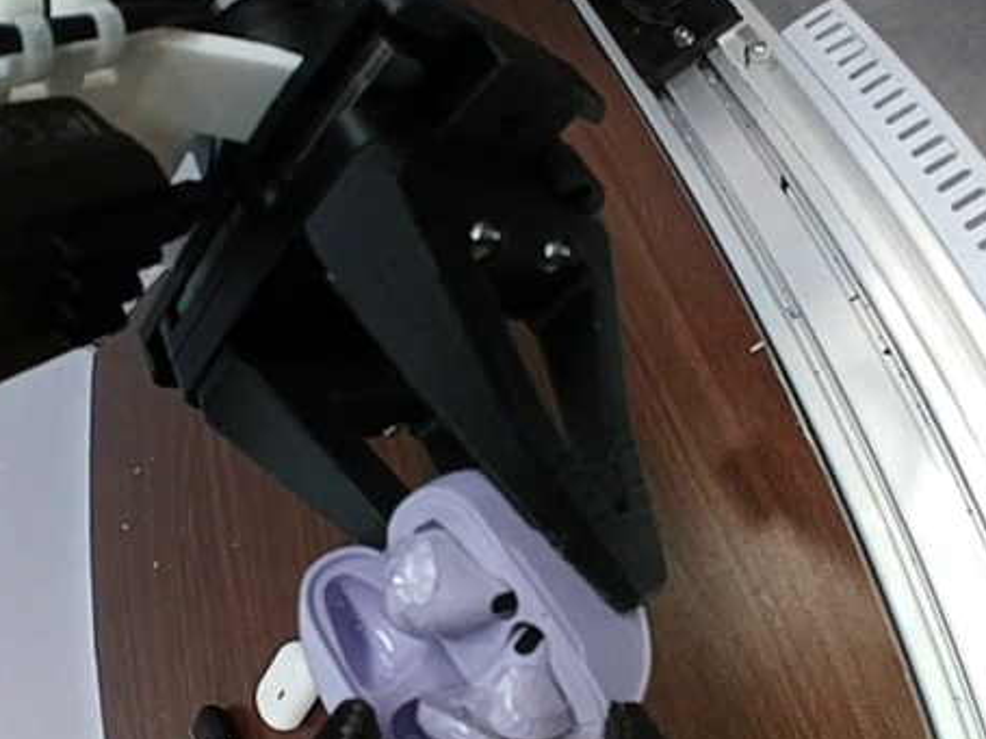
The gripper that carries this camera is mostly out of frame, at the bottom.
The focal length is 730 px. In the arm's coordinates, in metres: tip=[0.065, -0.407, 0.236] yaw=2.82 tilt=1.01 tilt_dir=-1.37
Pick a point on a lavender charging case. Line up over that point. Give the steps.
Lavender charging case: pixel (362, 659)
Where the gripper would land: (492, 736)
Offset right in the image ≈ -0.019 m
Offset up in the image ≈ 0.010 m
Image right, in the arm's axes = (cos(yaw), sin(yaw)) = (cos(2.82), sin(2.82)) = (-0.949, 0.316)
Image up, in the arm's axes = (-sin(yaw), cos(yaw)) = (-0.316, -0.949)
Move = offset right × image right + offset up × image up = -0.019 × (-0.949, 0.316) + 0.010 × (-0.316, -0.949) = (0.015, -0.015) m
New position = tip + move = (0.065, -0.407) + (0.015, -0.015) = (0.080, -0.422) m
Length of the move = √(0.015² + (-0.015)²) = 0.021 m
Already lined up (within 0.02 m)? 0.021 ≥ 0.02, so no
